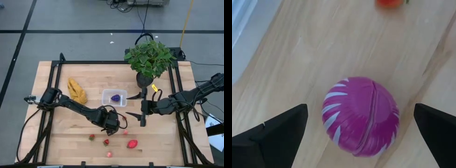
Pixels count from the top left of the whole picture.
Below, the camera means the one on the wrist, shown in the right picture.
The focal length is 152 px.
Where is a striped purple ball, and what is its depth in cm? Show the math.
Pixel: (360, 117)
Edge pixels: (332, 87), (389, 145)
Span in the image = sqrt((389 - 332)^2 + (145 - 87)^2) = 81 px
Real span ≈ 5.4 cm
Depth = focal length * real span / span in the image = 152 * 5.4 / 81 = 10.1 cm
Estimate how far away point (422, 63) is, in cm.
12.9
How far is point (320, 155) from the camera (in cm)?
13.7
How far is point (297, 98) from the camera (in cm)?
13.8
